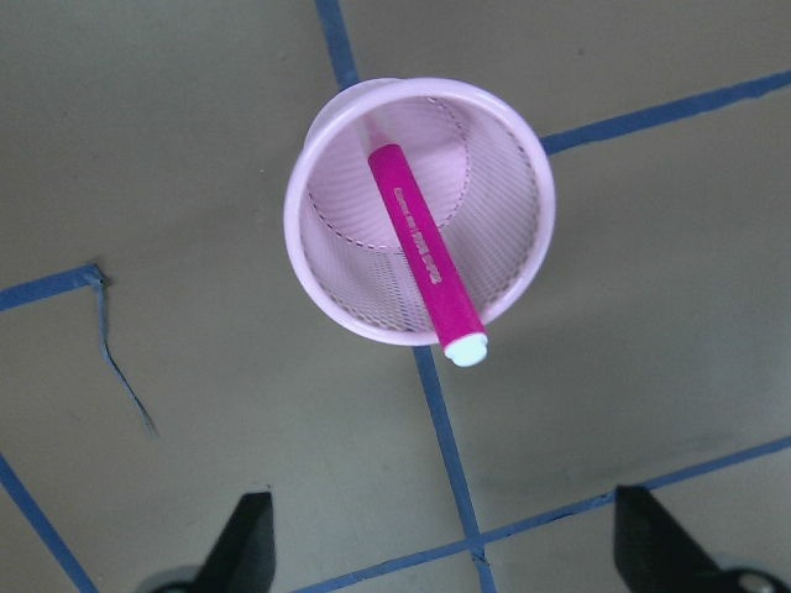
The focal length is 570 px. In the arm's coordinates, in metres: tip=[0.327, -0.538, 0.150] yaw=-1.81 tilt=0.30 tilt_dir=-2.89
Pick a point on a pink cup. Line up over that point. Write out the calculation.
Pink cup: pixel (525, 246)
Spot straight below the gripper: (378, 305)
Offset right in the picture: about 0.043 m
Offset up in the picture: about 0.056 m
Picture right, in the arm's axes = (cos(yaw), sin(yaw)) = (cos(-1.81), sin(-1.81)) = (-0.237, -0.972)
Picture up, in the arm's axes = (-sin(yaw), cos(yaw)) = (0.972, -0.237)
Move = offset right * picture right + offset up * picture up = 0.043 * (-0.237, -0.972) + 0.056 * (0.972, -0.237) = (0.044, -0.055) m
Target = tip + move = (0.327, -0.538) + (0.044, -0.055) = (0.371, -0.593) m
Distance to move = sqrt(0.044^2 + (-0.055)^2) = 0.070 m
Already lined up (within 0.02 m)? 0.070 >= 0.02, so no
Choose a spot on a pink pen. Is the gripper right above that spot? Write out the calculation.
Pink pen: pixel (420, 253)
Spot straight below the gripper: (378, 305)
Offset right in the picture: about 0.007 m
Offset up in the picture: about 0.053 m
Picture right, in the arm's axes = (cos(yaw), sin(yaw)) = (cos(-1.81), sin(-1.81)) = (-0.237, -0.972)
Picture up, in the arm's axes = (-sin(yaw), cos(yaw)) = (0.972, -0.237)
Move = offset right * picture right + offset up * picture up = 0.007 * (-0.237, -0.972) + 0.053 * (0.972, -0.237) = (0.050, -0.019) m
Target = tip + move = (0.327, -0.538) + (0.050, -0.019) = (0.377, -0.557) m
Distance to move = sqrt(0.050^2 + (-0.019)^2) = 0.053 m
Lined up (within 0.02 m)? 0.053 >= 0.02, so no
